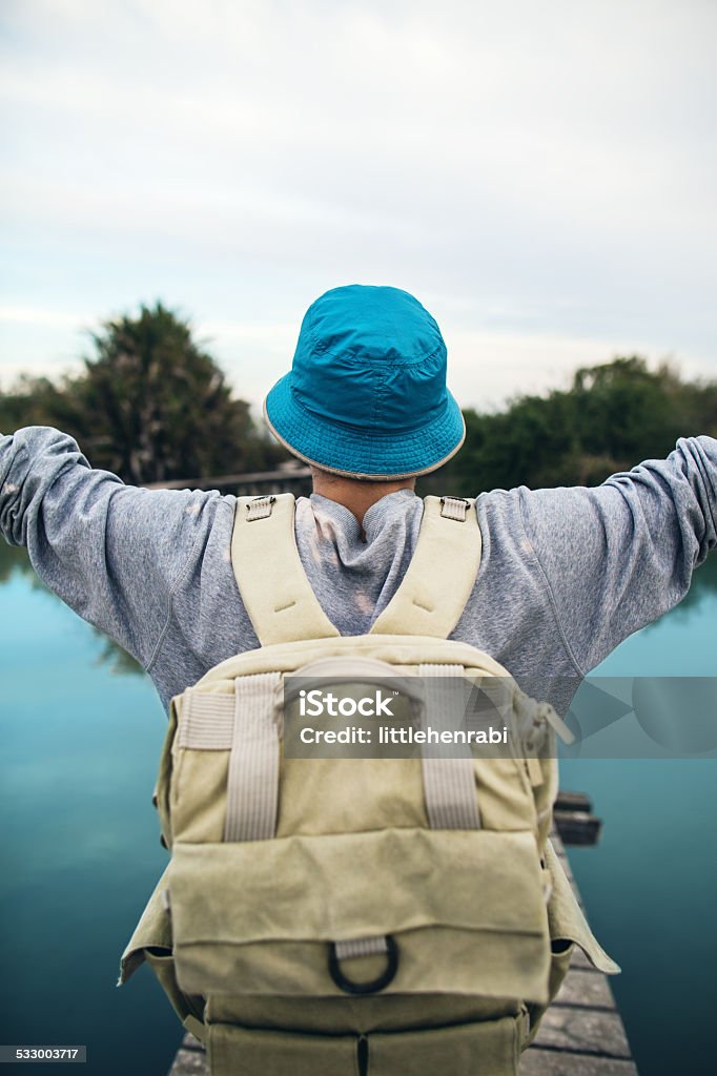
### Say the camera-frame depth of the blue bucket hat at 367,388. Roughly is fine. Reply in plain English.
1.5 metres.

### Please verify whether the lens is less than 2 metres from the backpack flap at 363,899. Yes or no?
yes

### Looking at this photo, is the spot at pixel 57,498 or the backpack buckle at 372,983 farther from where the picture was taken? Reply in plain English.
The spot at pixel 57,498 is farther.

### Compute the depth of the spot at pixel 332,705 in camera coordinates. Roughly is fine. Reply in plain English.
I'd estimate 1.2 metres.

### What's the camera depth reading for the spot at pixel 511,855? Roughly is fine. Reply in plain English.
The depth is 1.2 metres.

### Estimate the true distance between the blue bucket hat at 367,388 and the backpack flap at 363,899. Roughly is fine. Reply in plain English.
0.6 metres

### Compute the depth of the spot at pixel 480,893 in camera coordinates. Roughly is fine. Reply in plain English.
It's roughly 1.2 metres from the lens.

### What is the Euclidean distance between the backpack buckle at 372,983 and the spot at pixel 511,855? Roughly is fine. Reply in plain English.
My estimate is 0.2 metres.

